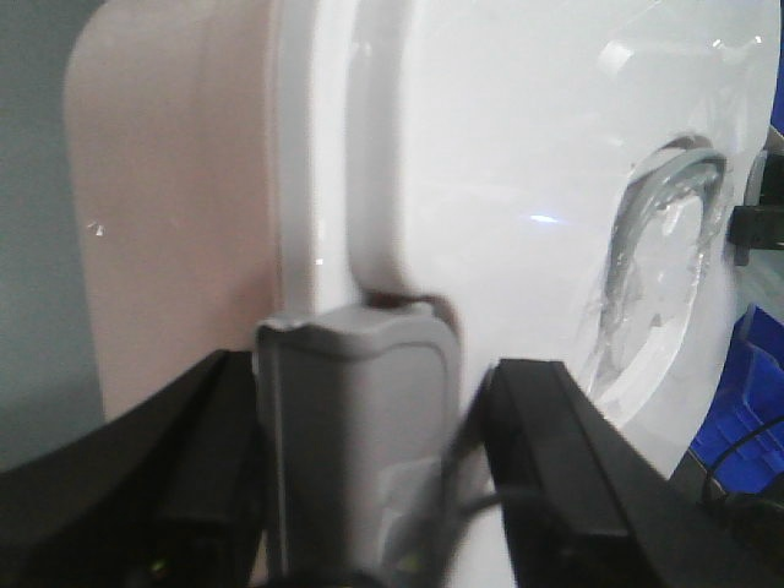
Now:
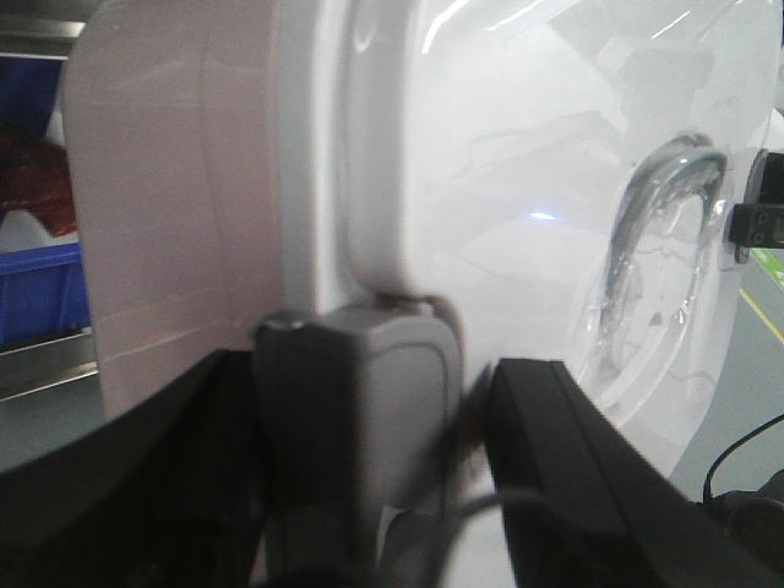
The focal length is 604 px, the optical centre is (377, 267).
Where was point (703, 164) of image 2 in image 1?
[702, 166]
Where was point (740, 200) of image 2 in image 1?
[740, 201]
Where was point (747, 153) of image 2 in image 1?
[747, 155]
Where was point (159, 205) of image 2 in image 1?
[160, 203]
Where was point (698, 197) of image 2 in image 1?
[698, 199]
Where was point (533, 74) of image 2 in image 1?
[531, 72]
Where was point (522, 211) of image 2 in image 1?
[521, 209]
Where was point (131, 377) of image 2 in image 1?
[132, 376]
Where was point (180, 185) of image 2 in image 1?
[181, 183]
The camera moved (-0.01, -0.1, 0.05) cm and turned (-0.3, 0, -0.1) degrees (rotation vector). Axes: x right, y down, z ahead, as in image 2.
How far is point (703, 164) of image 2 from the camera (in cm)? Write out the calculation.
In image 1: (702, 166)
Lens distortion: small
Without the rotation = (702, 166) rotated by (0.3, 0, 0.1) degrees = (702, 163)
Shift in x = 702 − 703 = -1 px, too small to triangulate
Estimated depth ≈ 19.0 cm
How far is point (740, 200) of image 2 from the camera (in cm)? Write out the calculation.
In image 1: (740, 201)
Lens distortion: small
Without the rotation = (740, 201) rotated by (0.3, 0, 0.1) degrees = (740, 198)
Shift in y = 198 − 200 = -2 px, too small to triangulate
Estimated depth ≈ 24.5 cm
